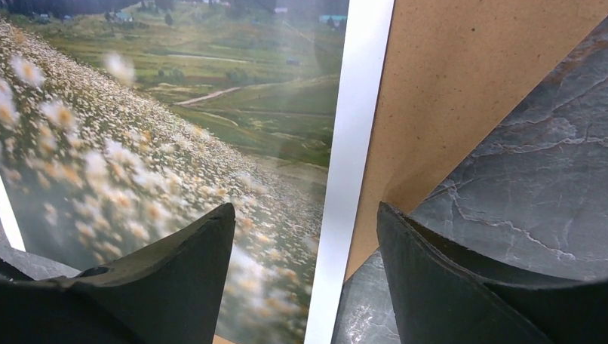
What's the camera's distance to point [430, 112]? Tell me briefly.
Depth: 133 millimetres.
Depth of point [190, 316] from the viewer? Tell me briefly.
94 millimetres, roughly.
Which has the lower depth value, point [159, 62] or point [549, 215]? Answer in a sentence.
It's point [549, 215].
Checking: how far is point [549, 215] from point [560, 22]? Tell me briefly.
About 76 millimetres.
